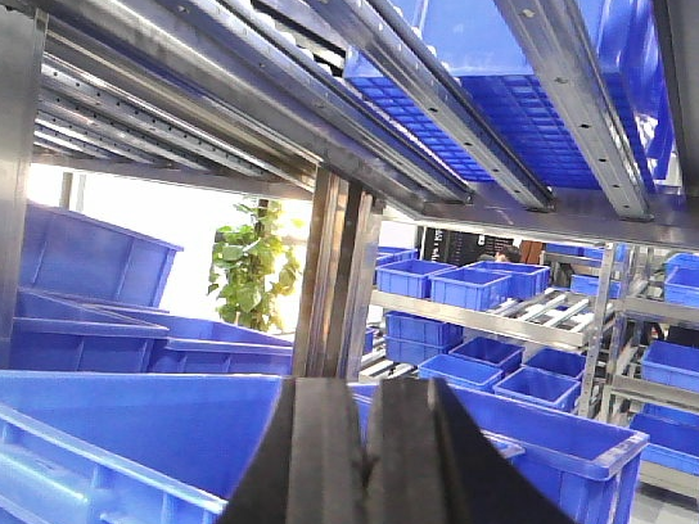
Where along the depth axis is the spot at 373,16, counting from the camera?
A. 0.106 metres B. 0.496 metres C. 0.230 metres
B
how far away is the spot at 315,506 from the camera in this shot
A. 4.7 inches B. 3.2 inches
B
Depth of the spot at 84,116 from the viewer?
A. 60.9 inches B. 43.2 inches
B
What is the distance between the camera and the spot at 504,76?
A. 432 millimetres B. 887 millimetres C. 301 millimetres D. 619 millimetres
D
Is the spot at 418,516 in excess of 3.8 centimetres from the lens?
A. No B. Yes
B
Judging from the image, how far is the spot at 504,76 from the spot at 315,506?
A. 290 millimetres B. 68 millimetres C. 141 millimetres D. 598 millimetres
D
